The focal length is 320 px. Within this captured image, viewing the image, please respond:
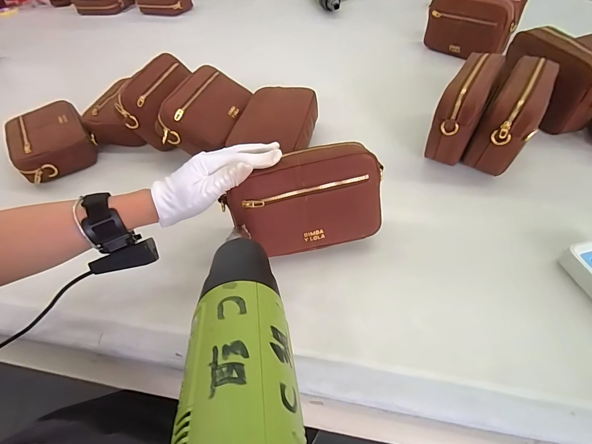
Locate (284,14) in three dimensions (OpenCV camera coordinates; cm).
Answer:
(-4.2, -78.1, 122.6)

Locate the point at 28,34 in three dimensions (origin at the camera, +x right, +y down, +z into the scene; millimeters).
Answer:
(-913, -640, 1107)

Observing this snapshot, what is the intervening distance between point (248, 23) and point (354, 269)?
1.17 metres

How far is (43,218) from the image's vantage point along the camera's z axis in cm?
32.9

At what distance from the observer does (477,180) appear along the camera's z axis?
516mm

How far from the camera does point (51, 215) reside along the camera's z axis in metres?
0.33

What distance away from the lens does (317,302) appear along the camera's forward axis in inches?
16.08

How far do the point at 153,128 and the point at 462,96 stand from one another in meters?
0.50

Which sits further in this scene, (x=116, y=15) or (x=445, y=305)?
(x=116, y=15)

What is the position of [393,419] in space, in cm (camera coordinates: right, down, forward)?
(11.9, 24.3, 39.9)

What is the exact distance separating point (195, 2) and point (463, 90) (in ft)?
4.09

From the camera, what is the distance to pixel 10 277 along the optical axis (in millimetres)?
328

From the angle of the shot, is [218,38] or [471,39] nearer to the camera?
[471,39]

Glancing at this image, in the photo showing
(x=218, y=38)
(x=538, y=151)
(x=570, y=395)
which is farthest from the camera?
(x=218, y=38)

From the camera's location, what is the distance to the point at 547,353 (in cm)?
35.2

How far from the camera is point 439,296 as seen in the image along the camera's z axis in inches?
16.13

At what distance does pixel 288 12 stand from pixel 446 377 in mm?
1313

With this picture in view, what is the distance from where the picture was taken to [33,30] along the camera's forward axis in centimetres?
111.2

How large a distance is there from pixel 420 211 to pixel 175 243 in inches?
14.44

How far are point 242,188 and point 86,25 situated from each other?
4.007ft

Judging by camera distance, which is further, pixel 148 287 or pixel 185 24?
pixel 185 24

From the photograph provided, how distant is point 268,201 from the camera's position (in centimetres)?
39.2

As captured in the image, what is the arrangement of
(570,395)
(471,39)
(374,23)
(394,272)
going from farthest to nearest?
(374,23), (471,39), (394,272), (570,395)
